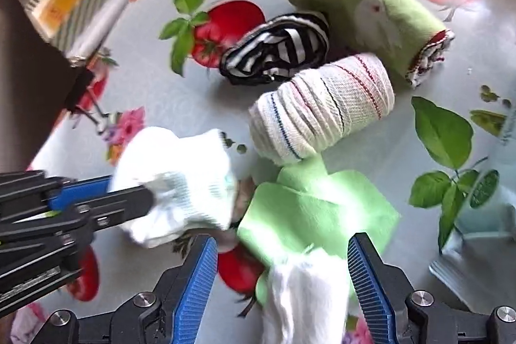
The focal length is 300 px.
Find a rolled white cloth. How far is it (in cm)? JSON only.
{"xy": [301, 324], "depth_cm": 14.7}
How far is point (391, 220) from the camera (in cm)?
16.5
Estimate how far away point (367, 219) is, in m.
0.163
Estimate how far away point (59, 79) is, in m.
0.284
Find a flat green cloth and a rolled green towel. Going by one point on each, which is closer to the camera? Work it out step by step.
Flat green cloth: at (320, 212), depth ≈ 16.6 cm
Rolled green towel: at (369, 7), depth ≈ 14.5 cm
Comparison: 14.5 < 16.6
Answer: rolled green towel
